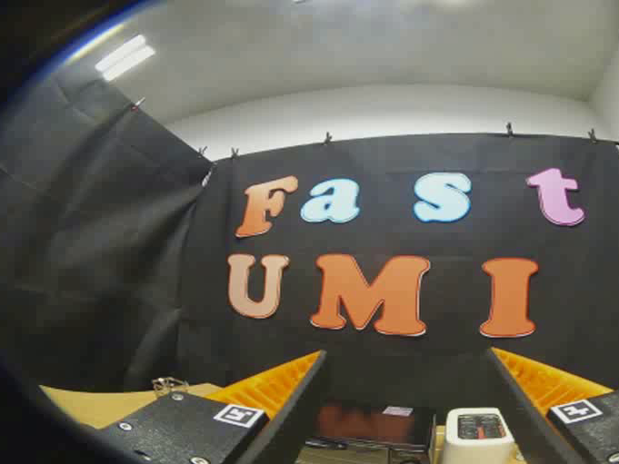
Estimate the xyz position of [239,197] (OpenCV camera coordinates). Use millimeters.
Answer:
(-333, -182, 1359)

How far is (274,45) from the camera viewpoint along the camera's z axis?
7.196ft

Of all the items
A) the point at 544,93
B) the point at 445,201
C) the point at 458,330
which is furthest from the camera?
the point at 544,93

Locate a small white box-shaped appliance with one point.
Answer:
[476, 440]

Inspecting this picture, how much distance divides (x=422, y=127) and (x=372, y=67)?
2.911ft

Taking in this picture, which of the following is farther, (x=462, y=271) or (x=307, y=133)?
(x=307, y=133)

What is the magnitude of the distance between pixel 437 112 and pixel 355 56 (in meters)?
0.958

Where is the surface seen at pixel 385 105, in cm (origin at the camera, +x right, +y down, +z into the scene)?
(57.7, -127.6, 233.1)

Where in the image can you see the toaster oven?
[366,449]

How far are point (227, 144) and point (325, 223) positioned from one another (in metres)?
2.069

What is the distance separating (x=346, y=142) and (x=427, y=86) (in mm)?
1759

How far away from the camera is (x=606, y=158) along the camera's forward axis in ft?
2.403

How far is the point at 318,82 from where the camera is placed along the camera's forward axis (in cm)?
259.4

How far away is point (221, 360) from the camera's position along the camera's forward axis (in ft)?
3.484

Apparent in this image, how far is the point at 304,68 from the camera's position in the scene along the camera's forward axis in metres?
2.449

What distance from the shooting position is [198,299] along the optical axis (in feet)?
3.909

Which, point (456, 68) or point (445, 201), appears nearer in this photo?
point (445, 201)

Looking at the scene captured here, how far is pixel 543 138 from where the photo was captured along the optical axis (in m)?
0.919

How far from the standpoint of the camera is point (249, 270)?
3.751 ft
